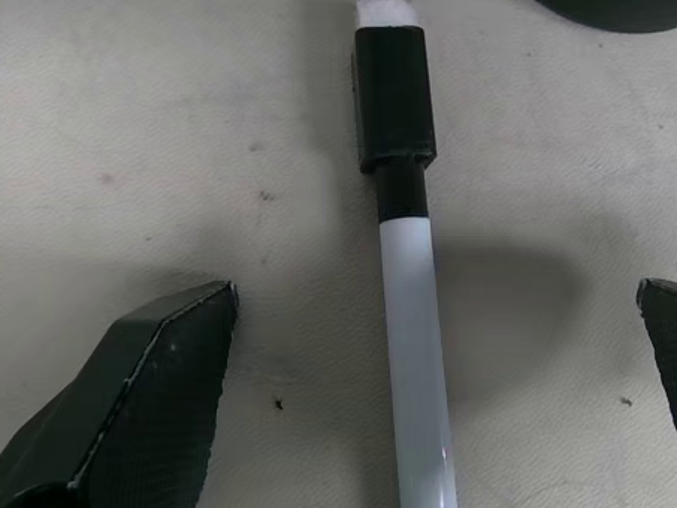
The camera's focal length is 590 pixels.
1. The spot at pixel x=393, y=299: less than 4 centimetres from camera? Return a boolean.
false
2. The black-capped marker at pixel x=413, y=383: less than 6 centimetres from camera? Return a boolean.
false
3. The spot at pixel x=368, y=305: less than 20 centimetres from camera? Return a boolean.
true
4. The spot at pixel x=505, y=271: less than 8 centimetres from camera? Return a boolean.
false
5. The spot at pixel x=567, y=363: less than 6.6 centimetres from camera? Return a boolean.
false
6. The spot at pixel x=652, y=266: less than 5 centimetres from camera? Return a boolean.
false
